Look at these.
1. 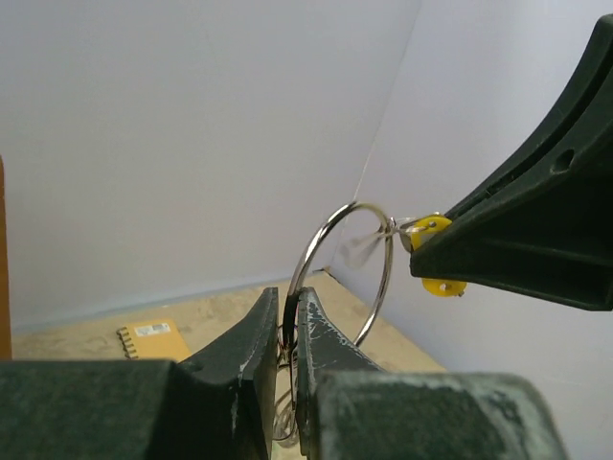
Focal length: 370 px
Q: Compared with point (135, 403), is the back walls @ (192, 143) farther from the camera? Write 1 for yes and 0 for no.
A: 1
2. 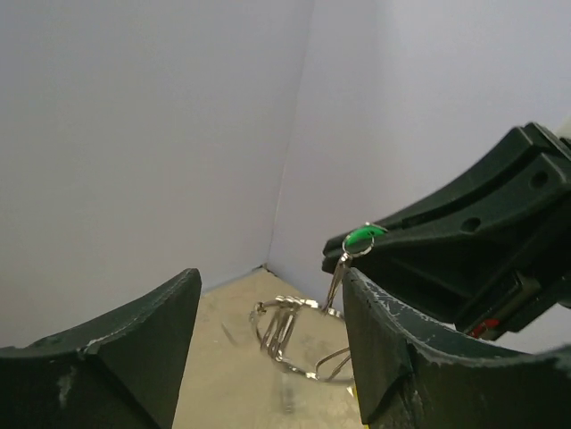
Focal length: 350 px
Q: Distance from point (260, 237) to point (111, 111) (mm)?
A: roughly 514 millimetres
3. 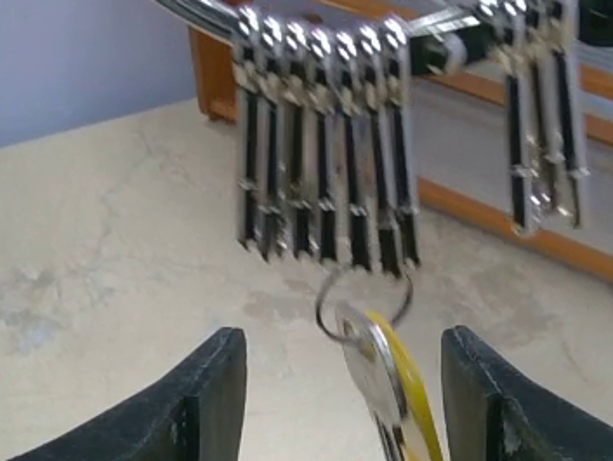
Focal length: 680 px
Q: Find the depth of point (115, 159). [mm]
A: roughly 622 millimetres
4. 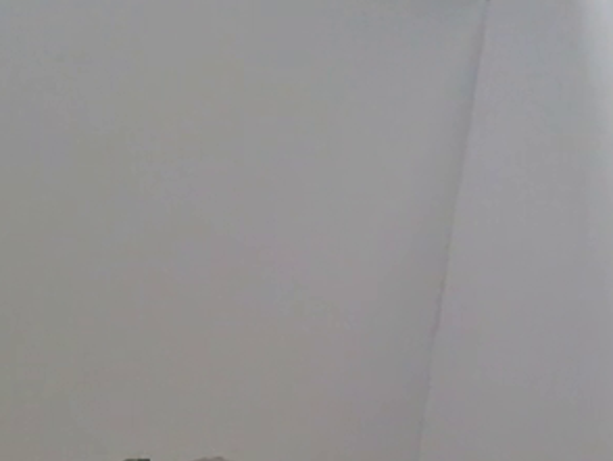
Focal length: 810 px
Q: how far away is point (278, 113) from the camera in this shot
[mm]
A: roughly 799 millimetres
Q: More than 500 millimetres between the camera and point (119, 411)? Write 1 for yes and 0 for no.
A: 1
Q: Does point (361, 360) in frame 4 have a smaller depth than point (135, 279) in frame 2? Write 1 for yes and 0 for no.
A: 0
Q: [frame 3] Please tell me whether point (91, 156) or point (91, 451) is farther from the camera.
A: point (91, 156)
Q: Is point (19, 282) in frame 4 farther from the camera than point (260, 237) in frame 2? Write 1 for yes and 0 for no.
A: 0
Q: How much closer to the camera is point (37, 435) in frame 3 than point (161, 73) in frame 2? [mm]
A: 176 millimetres
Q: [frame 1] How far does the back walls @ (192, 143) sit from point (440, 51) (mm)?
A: roughly 517 millimetres
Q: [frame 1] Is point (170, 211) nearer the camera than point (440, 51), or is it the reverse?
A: point (170, 211)
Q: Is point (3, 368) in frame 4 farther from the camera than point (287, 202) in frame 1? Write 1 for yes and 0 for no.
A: 0
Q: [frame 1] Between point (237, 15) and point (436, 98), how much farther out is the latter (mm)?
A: roughly 208 millimetres
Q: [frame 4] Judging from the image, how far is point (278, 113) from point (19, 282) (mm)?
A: roughly 302 millimetres
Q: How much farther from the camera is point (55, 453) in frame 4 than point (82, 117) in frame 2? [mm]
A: 119 millimetres
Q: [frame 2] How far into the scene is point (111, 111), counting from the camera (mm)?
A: roughly 560 millimetres
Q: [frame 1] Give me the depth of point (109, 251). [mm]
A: roughly 582 millimetres
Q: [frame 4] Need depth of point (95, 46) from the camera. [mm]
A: roughly 673 millimetres
